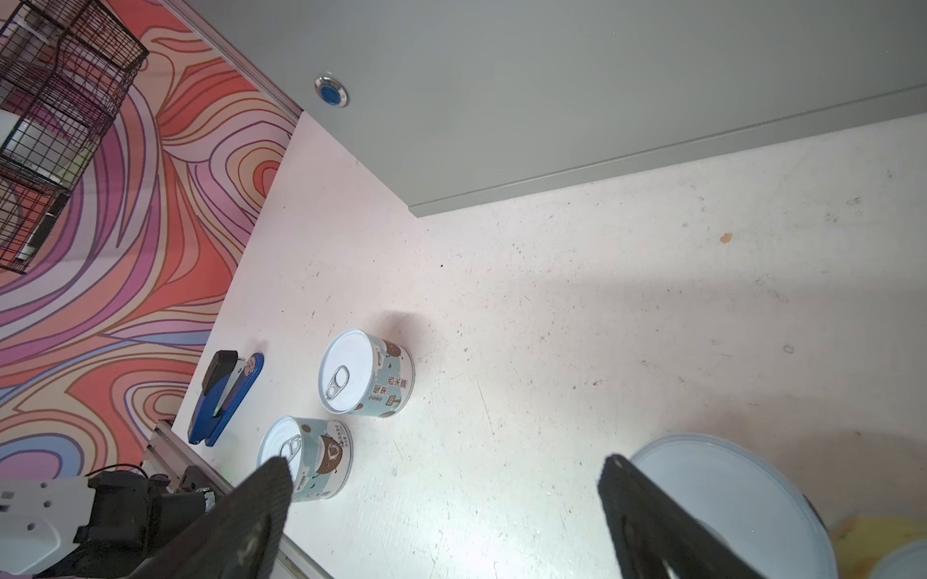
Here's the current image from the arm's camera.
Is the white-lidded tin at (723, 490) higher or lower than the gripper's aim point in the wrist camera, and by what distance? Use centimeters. To line the gripper up with the white-lidded tin at (723, 490) in its own frame, it must move 5.5 centimetres down.
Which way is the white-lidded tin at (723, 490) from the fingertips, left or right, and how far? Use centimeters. I need to move sideways to line up with the white-lidded tin at (723, 490), and the move is 12.7 centimetres right.
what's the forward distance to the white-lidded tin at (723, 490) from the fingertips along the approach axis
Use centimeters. Moving straight along its axis, the tool tip reaches the level of the white-lidded tin at (723, 490) after 2.9 centimetres.
